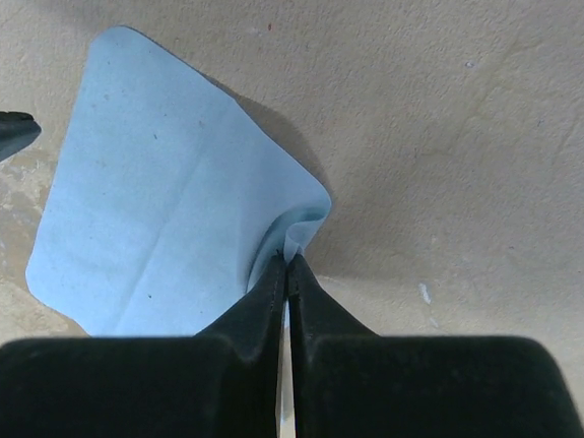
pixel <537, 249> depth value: 12.9 cm
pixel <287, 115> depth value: 12.7 cm
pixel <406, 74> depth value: 11.4 cm
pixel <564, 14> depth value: 10.1 cm
